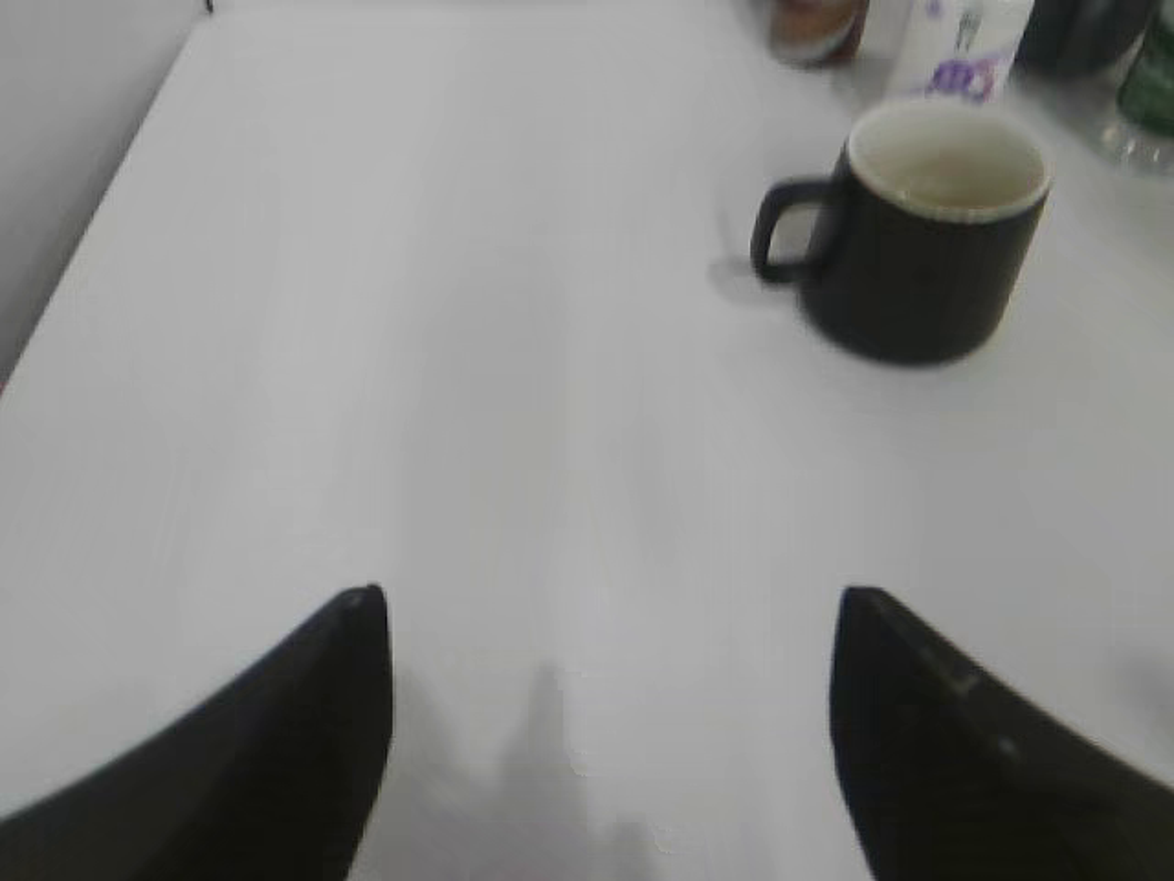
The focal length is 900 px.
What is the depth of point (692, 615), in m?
0.323
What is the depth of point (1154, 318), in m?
0.417
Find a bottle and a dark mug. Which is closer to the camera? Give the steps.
Bottle: at (813, 32), depth ~ 53.8 cm
Dark mug: at (874, 292), depth ~ 37.5 cm
Depths: 37.5 < 53.8
Answer: dark mug
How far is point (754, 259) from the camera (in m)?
0.398
